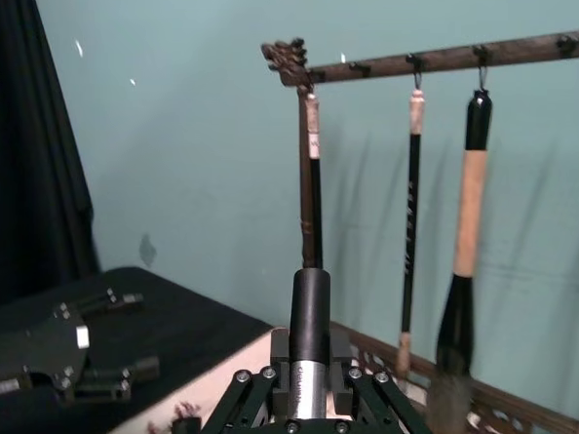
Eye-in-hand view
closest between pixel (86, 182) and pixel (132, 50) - Pixel (132, 50)
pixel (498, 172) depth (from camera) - 349mm
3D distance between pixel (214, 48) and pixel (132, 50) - 212mm
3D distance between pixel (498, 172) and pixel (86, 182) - 874mm
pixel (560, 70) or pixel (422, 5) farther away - Pixel (422, 5)
